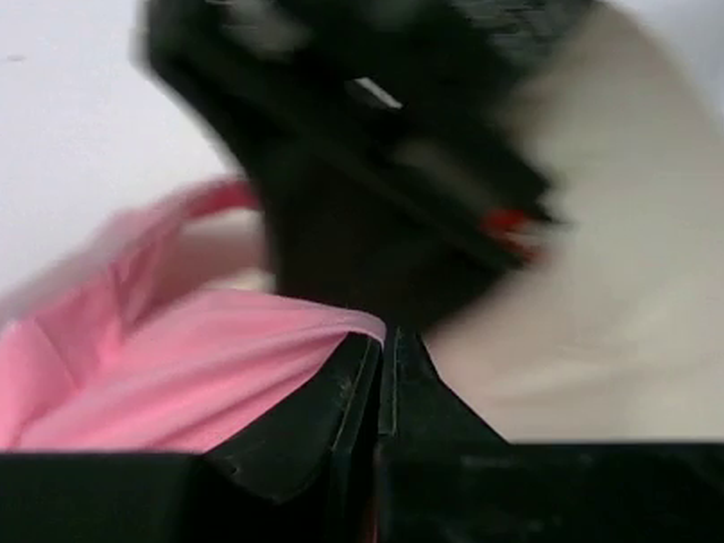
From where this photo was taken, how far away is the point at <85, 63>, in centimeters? 41.1 cm
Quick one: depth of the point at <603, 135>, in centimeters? 35.2 cm
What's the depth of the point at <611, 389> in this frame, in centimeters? 33.1 cm
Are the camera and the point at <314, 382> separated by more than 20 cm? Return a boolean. false
